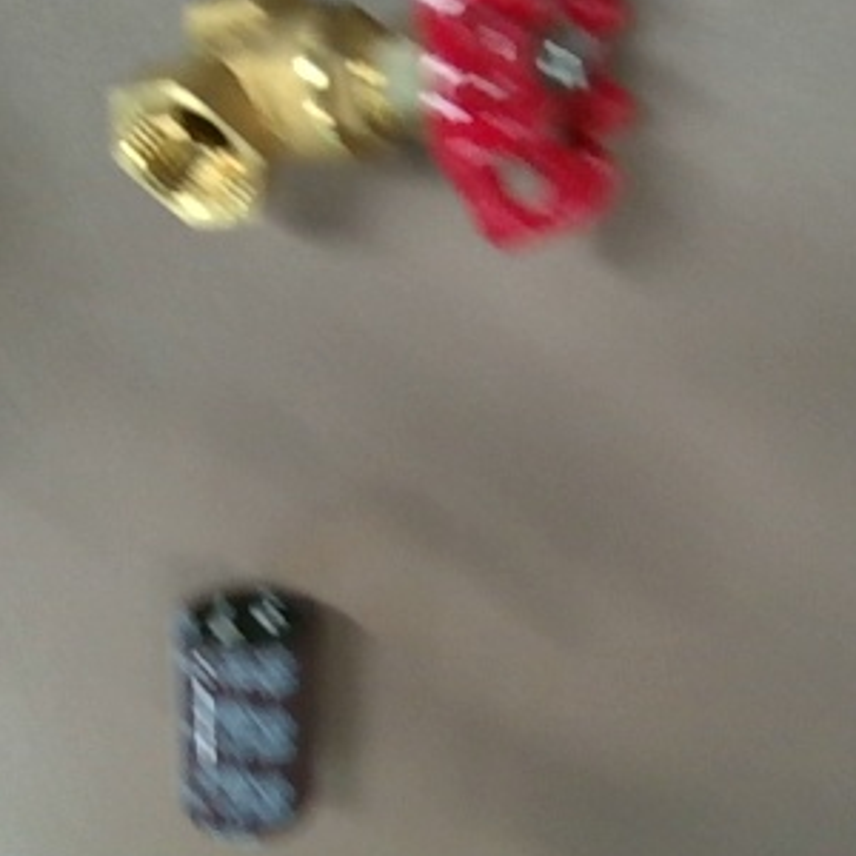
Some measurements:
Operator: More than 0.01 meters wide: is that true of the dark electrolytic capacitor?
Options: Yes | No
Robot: Yes
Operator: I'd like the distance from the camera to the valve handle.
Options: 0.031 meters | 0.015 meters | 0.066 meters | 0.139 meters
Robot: 0.139 meters
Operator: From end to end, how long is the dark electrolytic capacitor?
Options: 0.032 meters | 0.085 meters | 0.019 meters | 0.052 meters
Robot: 0.052 meters
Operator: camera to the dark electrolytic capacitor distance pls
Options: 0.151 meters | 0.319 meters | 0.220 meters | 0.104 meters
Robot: 0.220 meters
